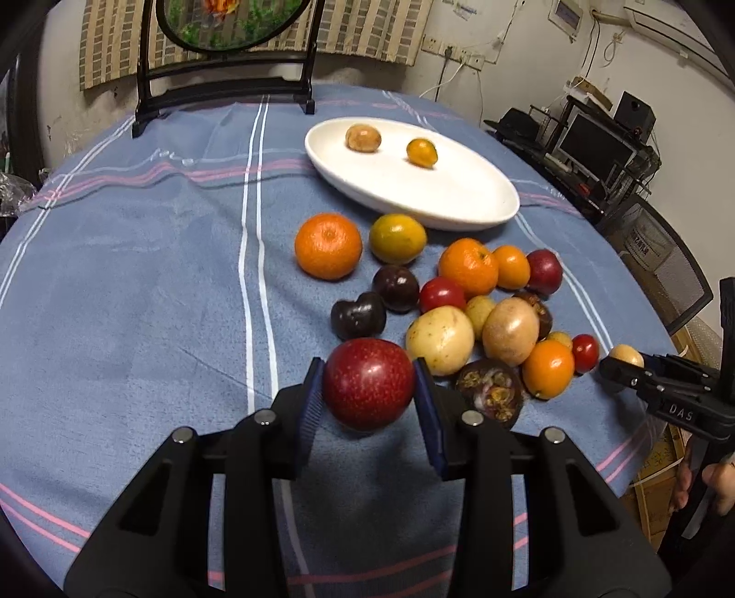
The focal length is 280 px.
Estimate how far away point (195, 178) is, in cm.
24.4
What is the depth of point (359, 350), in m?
0.108
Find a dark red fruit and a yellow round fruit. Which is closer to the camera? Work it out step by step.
Dark red fruit: at (368, 374), depth ≈ 10.0 cm
Yellow round fruit: at (396, 235), depth ≈ 19.3 cm
Comparison: 10.0 < 19.3
Closer: dark red fruit
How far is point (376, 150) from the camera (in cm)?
34.2
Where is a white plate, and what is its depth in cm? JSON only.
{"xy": [463, 194], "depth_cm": 31.4}
